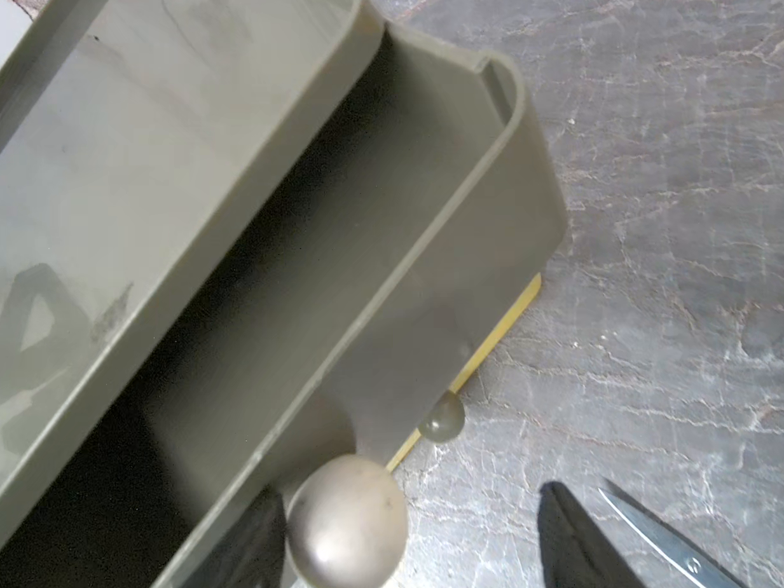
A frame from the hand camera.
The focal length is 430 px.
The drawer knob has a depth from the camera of 9 cm.
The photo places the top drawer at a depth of 10 cm.
